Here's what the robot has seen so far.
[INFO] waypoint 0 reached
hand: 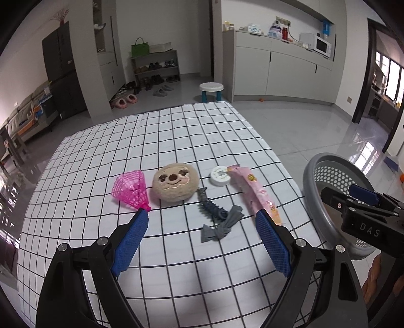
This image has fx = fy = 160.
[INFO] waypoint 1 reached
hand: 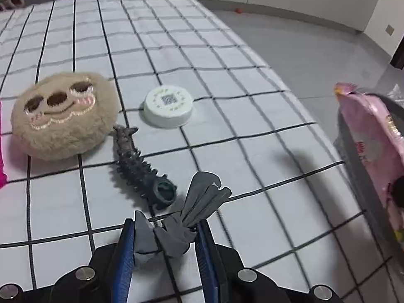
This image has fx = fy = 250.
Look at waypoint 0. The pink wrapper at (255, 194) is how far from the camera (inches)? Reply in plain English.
The depth is 8.7 inches.
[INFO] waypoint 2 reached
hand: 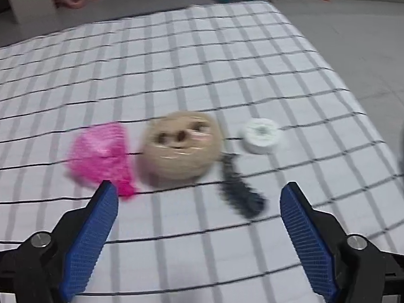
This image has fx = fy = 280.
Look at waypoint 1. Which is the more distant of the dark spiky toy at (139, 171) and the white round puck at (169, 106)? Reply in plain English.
The white round puck is deeper.
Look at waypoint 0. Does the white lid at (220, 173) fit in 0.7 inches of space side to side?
Nope
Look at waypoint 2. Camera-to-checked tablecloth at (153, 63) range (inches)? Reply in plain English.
Maybe 15.4 inches.
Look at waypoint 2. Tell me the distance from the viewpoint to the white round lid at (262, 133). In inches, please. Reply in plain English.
10.8 inches, roughly.
